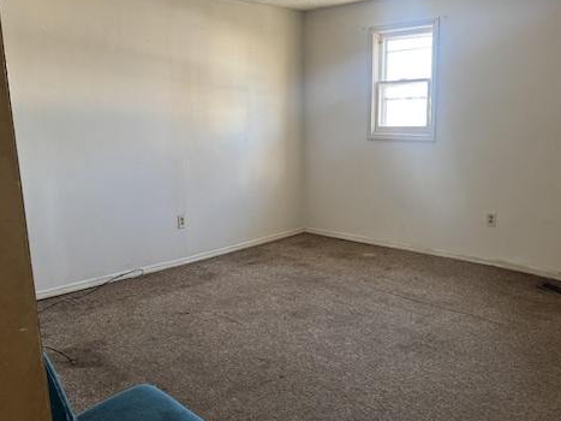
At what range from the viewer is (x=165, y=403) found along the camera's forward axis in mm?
1596

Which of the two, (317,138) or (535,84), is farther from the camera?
(317,138)

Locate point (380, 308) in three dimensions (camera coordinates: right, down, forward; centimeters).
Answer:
(70, 69, 357)

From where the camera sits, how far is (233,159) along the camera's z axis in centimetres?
493

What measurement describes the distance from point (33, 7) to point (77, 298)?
211 cm

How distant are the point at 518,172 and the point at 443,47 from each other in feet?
4.16

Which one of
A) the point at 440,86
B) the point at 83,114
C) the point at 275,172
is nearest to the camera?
the point at 83,114

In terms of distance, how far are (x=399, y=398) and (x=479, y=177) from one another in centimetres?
256

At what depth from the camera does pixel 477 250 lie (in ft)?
14.8

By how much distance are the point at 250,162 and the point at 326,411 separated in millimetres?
3137

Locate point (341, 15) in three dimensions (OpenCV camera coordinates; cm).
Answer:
(62, -199, 506)

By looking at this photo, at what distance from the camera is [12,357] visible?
759 mm

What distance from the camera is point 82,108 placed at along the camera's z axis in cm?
380

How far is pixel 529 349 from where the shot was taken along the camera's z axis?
293 cm

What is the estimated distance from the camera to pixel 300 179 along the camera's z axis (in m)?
5.70

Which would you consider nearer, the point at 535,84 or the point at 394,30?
the point at 535,84

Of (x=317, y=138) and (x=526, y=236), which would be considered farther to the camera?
(x=317, y=138)

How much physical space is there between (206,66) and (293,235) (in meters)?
2.12

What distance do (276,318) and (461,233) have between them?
6.94ft

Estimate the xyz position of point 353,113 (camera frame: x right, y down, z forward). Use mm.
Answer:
(754, -997, 5154)

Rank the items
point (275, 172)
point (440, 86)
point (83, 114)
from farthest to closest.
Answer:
point (275, 172) > point (440, 86) > point (83, 114)

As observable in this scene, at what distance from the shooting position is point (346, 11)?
5.02 metres

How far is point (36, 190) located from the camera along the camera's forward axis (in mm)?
3631
